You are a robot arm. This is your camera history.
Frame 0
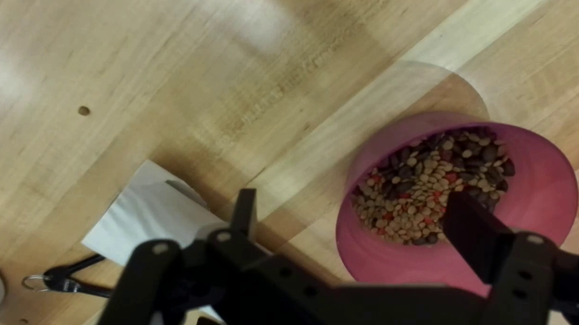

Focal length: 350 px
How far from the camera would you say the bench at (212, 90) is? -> Looks like 19.4 cm.
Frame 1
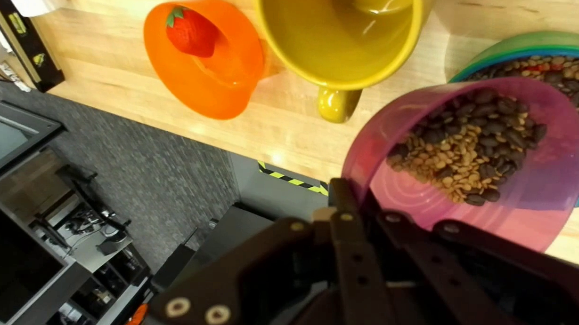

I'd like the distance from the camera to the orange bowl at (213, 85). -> It's about 38.0 cm away.
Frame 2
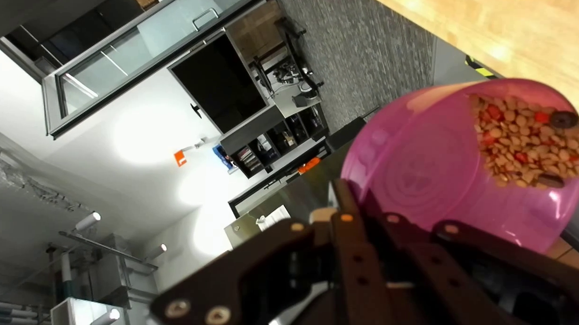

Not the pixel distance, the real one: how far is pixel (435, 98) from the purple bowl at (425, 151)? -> ~5.4 cm
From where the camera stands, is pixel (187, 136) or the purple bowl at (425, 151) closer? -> The purple bowl at (425, 151) is the nearer one.
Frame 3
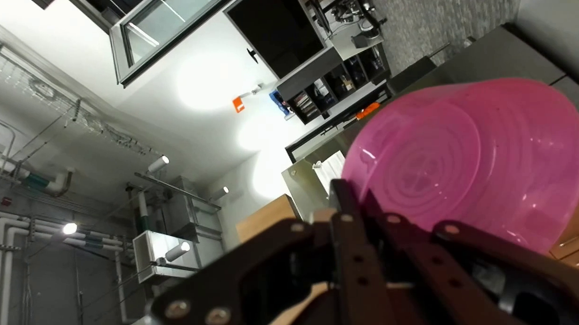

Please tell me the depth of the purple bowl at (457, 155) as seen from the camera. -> Roughly 19.4 cm from the viewpoint.
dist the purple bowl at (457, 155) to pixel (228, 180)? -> Somewhere around 670.3 cm.
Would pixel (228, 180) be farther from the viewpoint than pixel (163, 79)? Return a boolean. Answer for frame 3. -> true
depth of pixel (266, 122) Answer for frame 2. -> That's 481.0 cm.
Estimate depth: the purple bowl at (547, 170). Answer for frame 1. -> The depth is 18.1 cm.
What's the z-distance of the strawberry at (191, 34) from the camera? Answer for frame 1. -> I'd say 30.8 cm.
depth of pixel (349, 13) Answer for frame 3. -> The camera is 458.5 cm from pixel (349, 13).
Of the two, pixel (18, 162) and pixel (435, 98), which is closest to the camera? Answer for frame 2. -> The nearer one is pixel (435, 98).
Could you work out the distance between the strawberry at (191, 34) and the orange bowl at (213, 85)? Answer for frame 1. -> Just about 7.8 cm.
